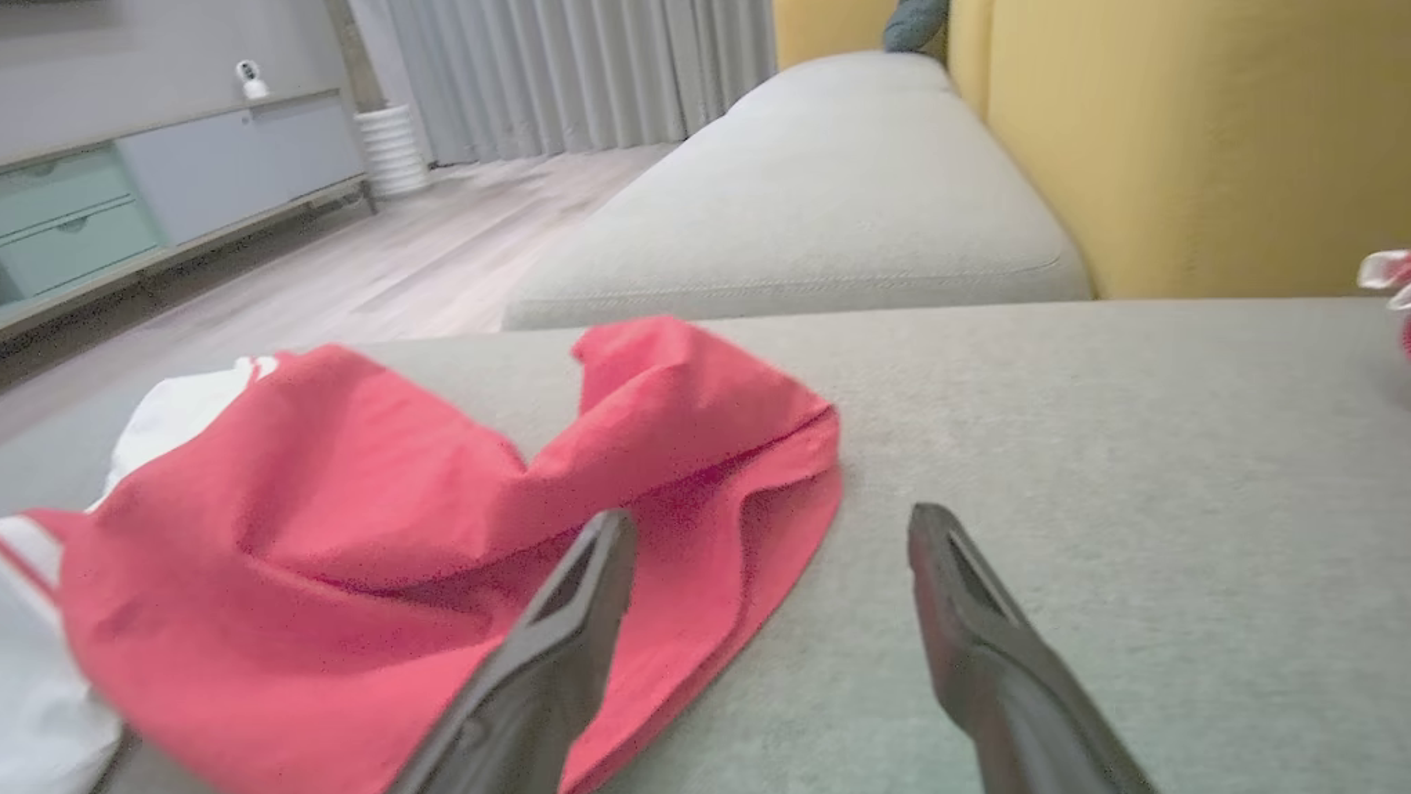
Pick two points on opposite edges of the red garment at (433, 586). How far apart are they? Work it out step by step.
True span ~ 21.7 cm
Edges: (63, 619), (811, 553)
Apparent span = sqrt((811 - 63)**2 + (619 - 553)**2) = 751 px
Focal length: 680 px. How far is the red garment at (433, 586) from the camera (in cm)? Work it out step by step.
Distance from the camera = focal length * true span / apparent span = 680 * 21.7 / 751 = 19.6 cm
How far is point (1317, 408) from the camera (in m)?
0.259
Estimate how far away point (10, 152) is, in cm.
186.7
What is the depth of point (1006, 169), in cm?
80.4
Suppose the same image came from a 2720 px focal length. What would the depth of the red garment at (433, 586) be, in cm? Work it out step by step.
Distance from the camera = focal length * true span / apparent span = 2720 * 21.7 / 751 = 78.6 cm
